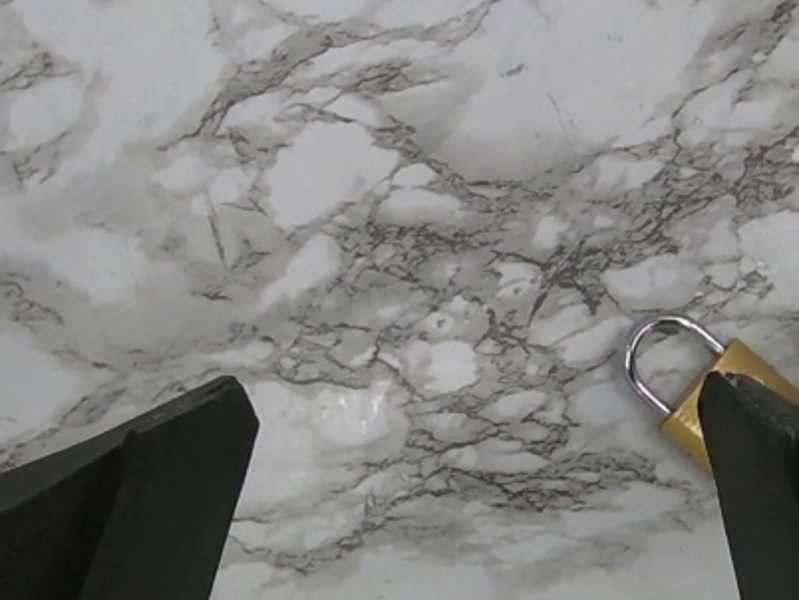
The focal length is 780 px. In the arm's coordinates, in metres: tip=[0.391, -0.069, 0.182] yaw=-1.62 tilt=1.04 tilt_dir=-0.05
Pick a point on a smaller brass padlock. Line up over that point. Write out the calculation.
Smaller brass padlock: pixel (734, 352)
Spot straight below the gripper: (496, 408)
Offset right in the picture ≈ 0.094 m
Offset up in the picture ≈ 0.021 m
Picture right, in the arm's axes = (cos(yaw), sin(yaw)) = (cos(-1.62), sin(-1.62)) = (-0.049, -0.999)
Picture up, in the arm's axes = (-sin(yaw), cos(yaw)) = (0.999, -0.049)
Move = offset right * picture right + offset up * picture up = 0.094 * (-0.049, -0.999) + 0.021 * (0.999, -0.049) = (0.016, -0.095) m
Target = tip + move = (0.391, -0.069) + (0.016, -0.095) = (0.407, -0.164) m
Distance to move = sqrt(0.016^2 + (-0.095)^2) = 0.096 m
Already lined up (within 0.02 m)? 0.096 >= 0.02, so no
